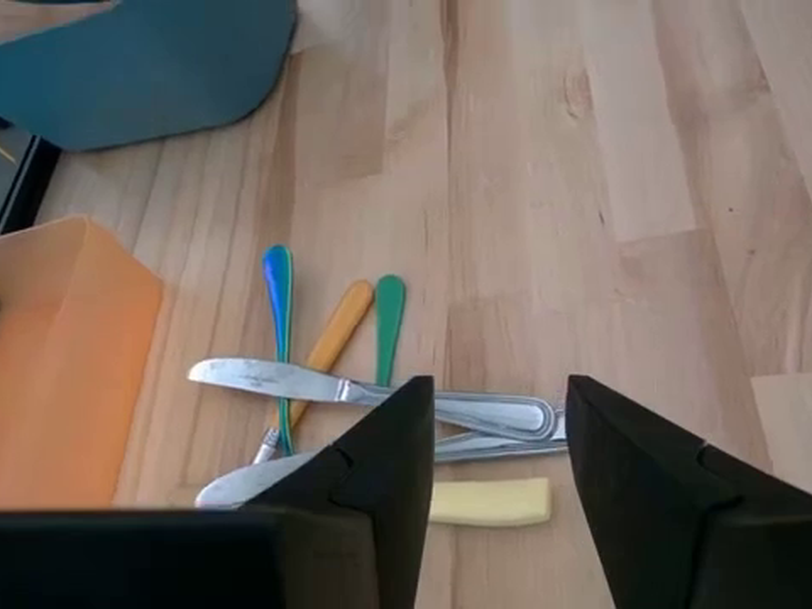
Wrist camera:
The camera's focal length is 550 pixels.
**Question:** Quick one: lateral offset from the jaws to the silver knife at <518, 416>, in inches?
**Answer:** right 0.8 in

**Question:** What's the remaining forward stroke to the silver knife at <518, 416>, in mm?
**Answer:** 128 mm

